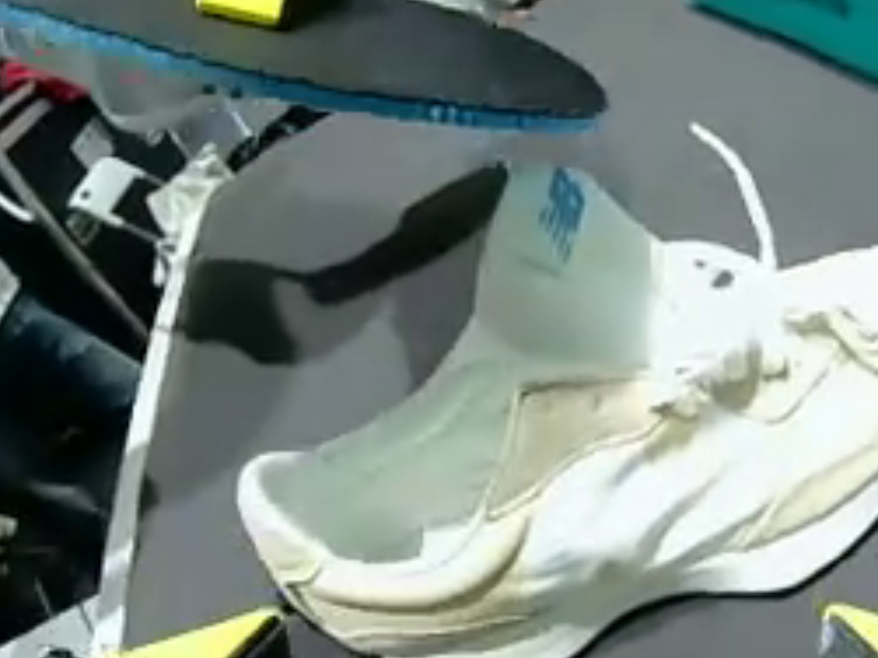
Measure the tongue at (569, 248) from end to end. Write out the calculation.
Physical span ~ 5.8 cm
Opposite edges: (556, 362), (579, 171)
Apparent span = sqrt((579 - 556)**2 + (362 - 171)**2) = 192 px
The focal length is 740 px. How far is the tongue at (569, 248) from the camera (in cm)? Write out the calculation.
Distance = focal length * physical span / apparent span = 740 * 5.8 / 192 = 22.4 cm
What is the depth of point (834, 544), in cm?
25.4
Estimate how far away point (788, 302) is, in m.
0.249
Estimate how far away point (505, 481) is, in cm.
22.6
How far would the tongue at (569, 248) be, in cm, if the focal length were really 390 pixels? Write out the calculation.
Distance = focal length * physical span / apparent span = 390 * 5.8 / 192 = 11.8 cm
